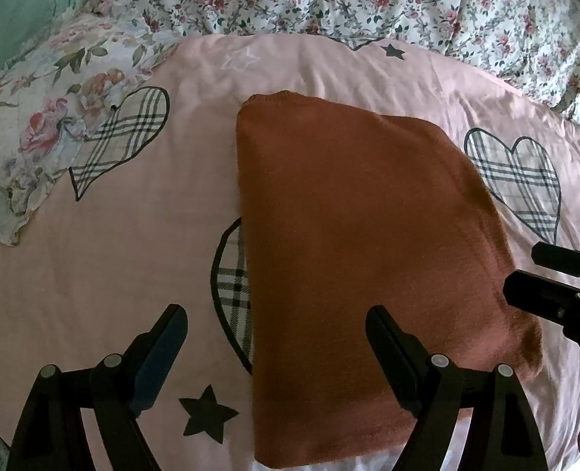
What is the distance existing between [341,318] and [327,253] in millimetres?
42

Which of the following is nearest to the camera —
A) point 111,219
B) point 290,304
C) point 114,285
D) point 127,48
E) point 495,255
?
point 290,304

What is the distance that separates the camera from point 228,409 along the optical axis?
151mm

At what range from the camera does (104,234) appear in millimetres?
213

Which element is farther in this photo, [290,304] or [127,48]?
[127,48]

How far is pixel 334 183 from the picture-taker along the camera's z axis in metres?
0.19

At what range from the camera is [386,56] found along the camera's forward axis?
12.41 inches

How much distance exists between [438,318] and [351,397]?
0.254 ft

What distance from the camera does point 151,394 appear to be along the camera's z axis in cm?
6.4

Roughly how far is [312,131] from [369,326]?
6.73 inches

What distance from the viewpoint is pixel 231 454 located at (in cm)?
13.2

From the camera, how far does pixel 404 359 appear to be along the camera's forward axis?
0.08m

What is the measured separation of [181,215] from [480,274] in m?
0.27

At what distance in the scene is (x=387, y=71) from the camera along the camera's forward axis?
0.30 m

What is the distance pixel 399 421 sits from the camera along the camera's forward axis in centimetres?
12.1

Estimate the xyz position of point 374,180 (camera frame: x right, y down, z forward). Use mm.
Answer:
(67, -44, 193)

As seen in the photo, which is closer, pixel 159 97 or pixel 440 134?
pixel 440 134

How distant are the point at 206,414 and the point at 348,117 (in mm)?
286

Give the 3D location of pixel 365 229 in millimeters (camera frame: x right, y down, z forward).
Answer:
(52, -4, 172)

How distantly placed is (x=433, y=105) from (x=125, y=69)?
48.5 cm

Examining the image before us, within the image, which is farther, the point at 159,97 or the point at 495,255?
the point at 159,97

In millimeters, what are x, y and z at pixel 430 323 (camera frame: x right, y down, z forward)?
(94, 58, 145)

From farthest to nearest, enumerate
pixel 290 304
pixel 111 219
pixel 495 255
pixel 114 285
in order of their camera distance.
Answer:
pixel 111 219
pixel 114 285
pixel 495 255
pixel 290 304
